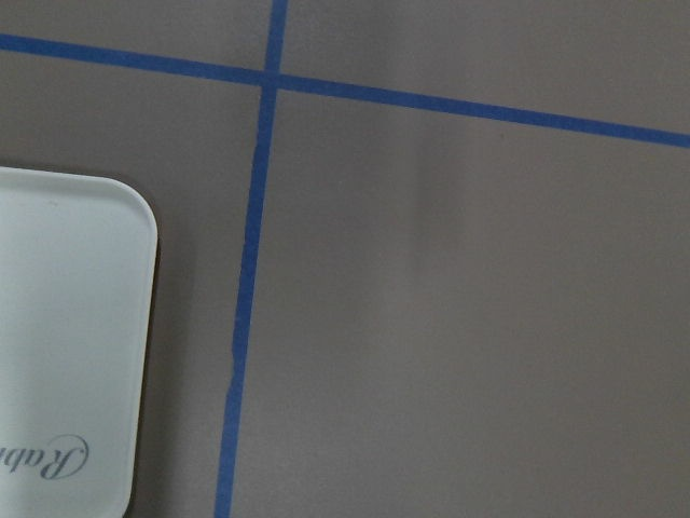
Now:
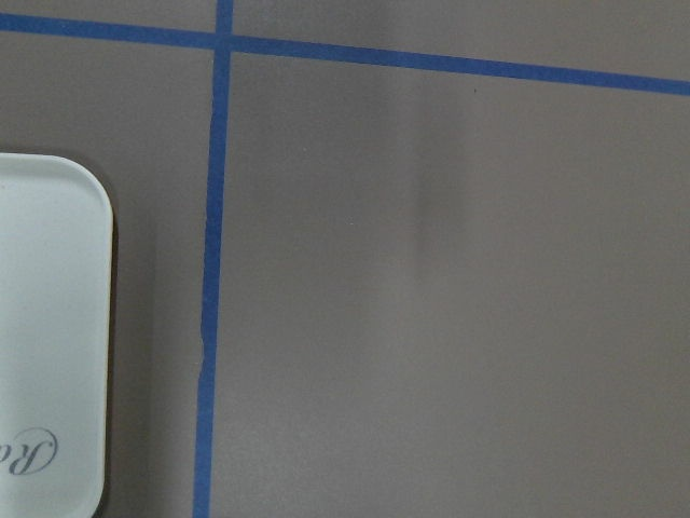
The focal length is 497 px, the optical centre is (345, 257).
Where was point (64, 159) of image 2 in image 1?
[115, 181]
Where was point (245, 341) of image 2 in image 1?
[273, 361]
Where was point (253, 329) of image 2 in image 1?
[281, 350]
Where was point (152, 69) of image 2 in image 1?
[203, 101]
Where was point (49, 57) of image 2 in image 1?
[108, 85]
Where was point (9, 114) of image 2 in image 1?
[67, 136]
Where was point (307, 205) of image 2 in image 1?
[339, 235]
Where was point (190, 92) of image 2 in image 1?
[237, 124]
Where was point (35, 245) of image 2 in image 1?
[82, 259]
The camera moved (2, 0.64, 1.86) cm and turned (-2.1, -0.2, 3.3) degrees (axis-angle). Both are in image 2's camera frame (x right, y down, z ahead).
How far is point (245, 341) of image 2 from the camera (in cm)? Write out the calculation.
Same point in image 1: (273, 361)
Lens distortion: small
With the camera's turn undone = (273, 361) rotated by (2.1, 0.2, -3.3) degrees = (281, 346)
Disparity in x = 281 - 245 = 36 px
Pixels from centre = 281 - 345 = -64 px
Depth = (focal length * move right - pixels from centre * move ahead) / disparity = (497 * 2 - (-64) * 1.86) / 36 = (994 - (-119.04)) / 36 = 1113.04 / 36 = 30.9 cm
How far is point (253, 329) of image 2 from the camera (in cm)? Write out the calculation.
Same point in image 1: (281, 350)
Lens distortion: small
With the camera's turn undone = (281, 350) rotated by (2.1, 0.2, -3.3) degrees = (288, 335)
Disparity in x = 288 - 253 = 35 px
Pixels from centre = 288 - 345 = -57 px
Depth = (focal length * move right - pixels from centre * move ahead) / disparity = (497 * 2 - (-57) * 1.86) / 35 = (994 - (-106.02)) / 35 = 1100.02 / 35 = 31.4 cm
